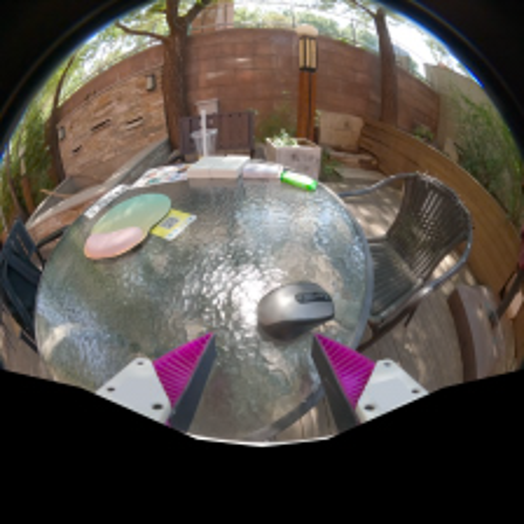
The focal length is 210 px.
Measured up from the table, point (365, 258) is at 0 millimeters.
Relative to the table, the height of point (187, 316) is 0 millimeters.
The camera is 221 millimeters above the table.
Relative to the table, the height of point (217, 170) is 24 millimeters.
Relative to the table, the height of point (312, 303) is 27 millimeters.
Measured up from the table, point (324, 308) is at 22 millimeters.
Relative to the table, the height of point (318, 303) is 24 millimeters.
